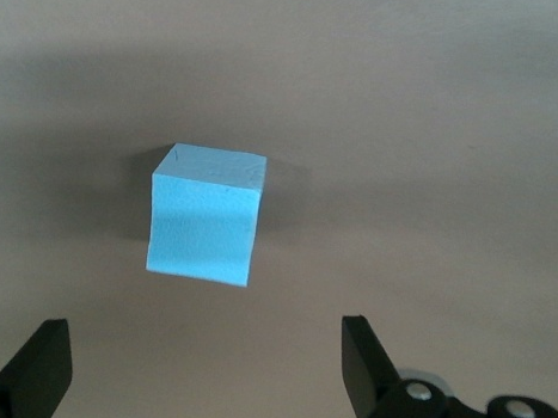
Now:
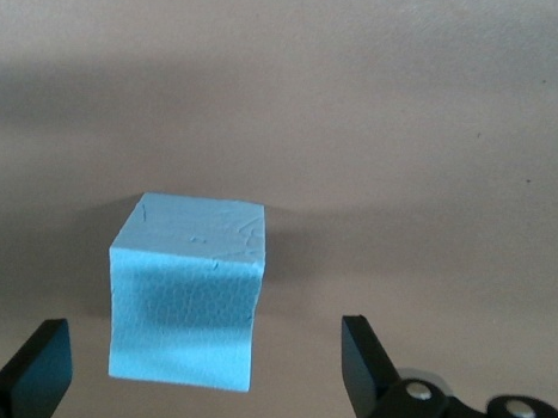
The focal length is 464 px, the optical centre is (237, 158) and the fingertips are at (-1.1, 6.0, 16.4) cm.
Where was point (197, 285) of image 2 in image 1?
[213, 202]
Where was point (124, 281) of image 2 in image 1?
[162, 197]
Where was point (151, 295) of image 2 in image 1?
[180, 209]
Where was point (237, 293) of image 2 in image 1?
[241, 210]
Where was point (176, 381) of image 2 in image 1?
[194, 275]
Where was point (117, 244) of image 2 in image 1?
[157, 172]
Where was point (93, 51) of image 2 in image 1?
[137, 35]
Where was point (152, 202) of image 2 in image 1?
[182, 149]
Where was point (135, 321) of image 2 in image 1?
[168, 228]
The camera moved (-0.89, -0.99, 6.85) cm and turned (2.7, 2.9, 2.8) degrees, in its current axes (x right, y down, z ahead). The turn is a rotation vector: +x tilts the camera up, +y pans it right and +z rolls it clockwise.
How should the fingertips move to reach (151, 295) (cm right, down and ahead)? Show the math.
In image 1: (180, 209)
Lens distortion: small
With the camera's turn undone = (180, 209) rotated by (-2.7, -2.9, -2.8) degrees = (159, 235)
Parallax in y = 235 − 295 = -60 px
Pixels from centre = 235 − 158 = 77 px
Depth = (focal length × move down − pixels from centre × move ahead) / parallax = (464 × (-0.99) − 77 × 6.85) / (-60) = (-459.36 − 527.45) / (-60) = -986.81 / (-60) = 16.4 cm
Right of the camera = (x − centre x) × depth / focal length = (151 − 237) × 16.4 / 464 = -3.0 cm
Down from the camera = (y − centre y) × depth / focal length = (295 − 158) × 16.4 / 464 = 4.8 cm
From the fingertips = (right, down, depth) − fingertips = (-3.0, 4.8, 16.4) − (-1.1, 6.0, 16.4) = (-1.9, -1.2, 0.0) cm
If I closed now, would that point be between the fingertips? maybe
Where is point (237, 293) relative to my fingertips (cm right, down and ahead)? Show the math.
In image 1: (241, 210)
Lens distortion: small
With the camera's turn undone = (241, 210) rotated by (-2.7, -2.9, -2.8) degrees = (221, 233)
Parallax in y = 233 − 293 = -60 px
Pixels from centre = 233 − 158 = 75 px
Depth = (focal length × move down − pixels from centre × move ahead) / parallax = (464 × (-0.99) − 75 × 6.85) / (-60) = (-459.36 − 513.75) / (-60) = -973.11 / (-60) = 16.2 cm
Right of the camera = (x − centre x) × depth / focal length = (237 − 237) × 16.2 / 464 = 0.0 cm
Down from the camera = (y − centre y) × depth / focal length = (293 − 158) × 16.2 / 464 = 4.7 cm
From the fingertips = (right, down, depth) − fingertips = (0.0, 4.7, 16.2) − (-1.1, 6.0, 16.4) = (1.1, -1.3, -0.2) cm
If I closed now, would that point be between the fingertips? maybe
